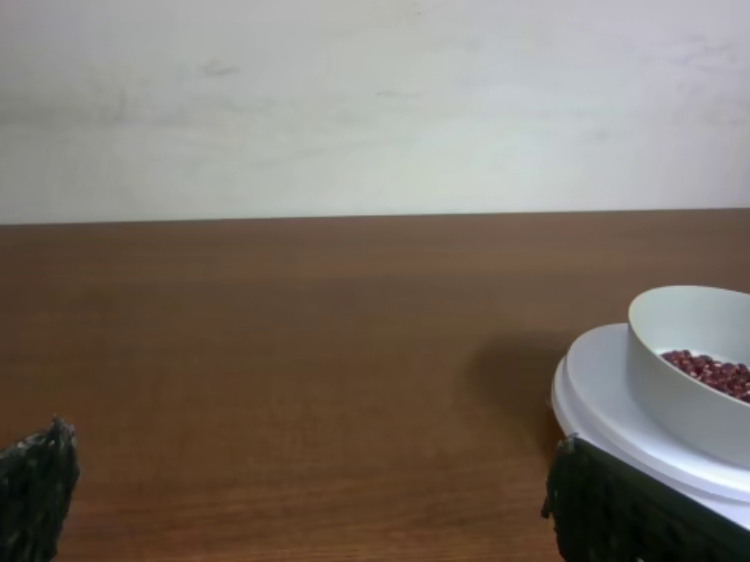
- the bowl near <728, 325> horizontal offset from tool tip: right 26 centimeters
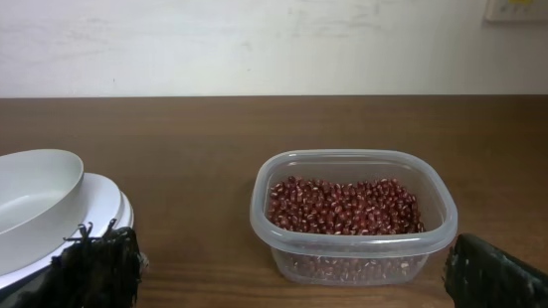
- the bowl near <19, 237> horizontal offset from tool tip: left 20 centimeters
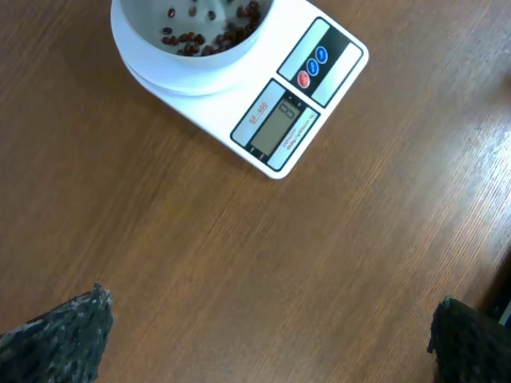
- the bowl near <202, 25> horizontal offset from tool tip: left 6 centimeters
